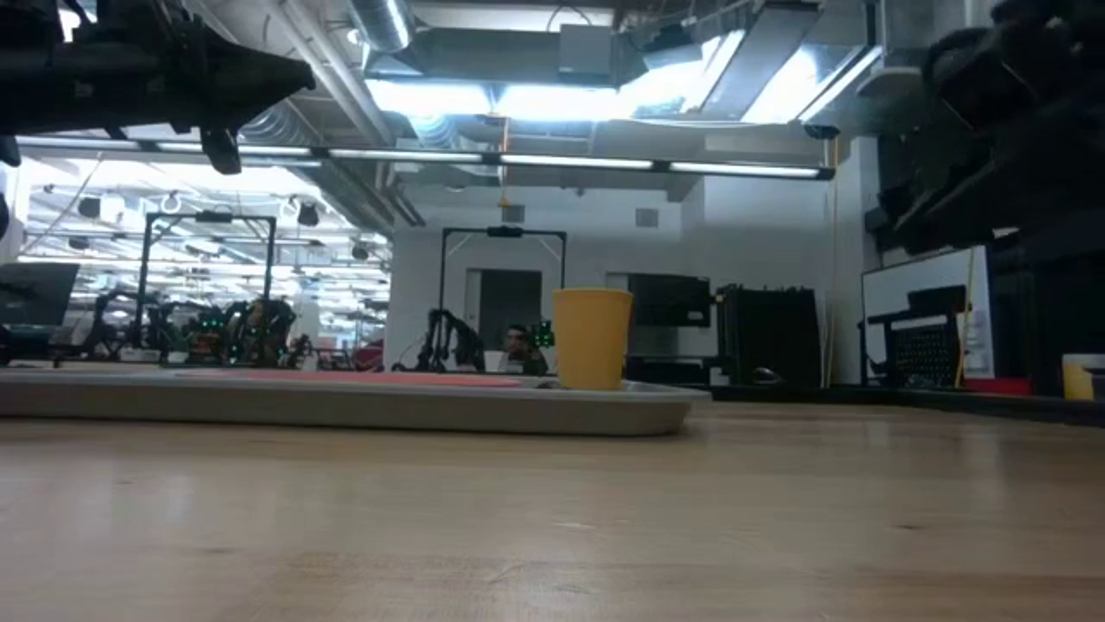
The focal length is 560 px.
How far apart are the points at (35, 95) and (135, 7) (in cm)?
11.2
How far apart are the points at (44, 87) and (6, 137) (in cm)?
5.2
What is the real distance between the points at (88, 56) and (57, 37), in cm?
6.5
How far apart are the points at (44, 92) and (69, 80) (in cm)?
1.7
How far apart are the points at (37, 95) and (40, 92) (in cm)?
0.3
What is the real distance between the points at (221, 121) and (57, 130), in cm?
10.1
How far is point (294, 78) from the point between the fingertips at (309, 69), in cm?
1.6
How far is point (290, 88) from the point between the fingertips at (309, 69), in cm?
2.1
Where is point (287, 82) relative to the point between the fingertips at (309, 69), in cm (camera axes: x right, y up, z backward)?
-1.2, -1.4, 1.1
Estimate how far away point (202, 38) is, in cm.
38.8
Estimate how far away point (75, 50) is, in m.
0.373
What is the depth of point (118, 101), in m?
0.384
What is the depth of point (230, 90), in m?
0.403
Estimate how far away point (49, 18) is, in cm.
38.7
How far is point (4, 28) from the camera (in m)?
0.373
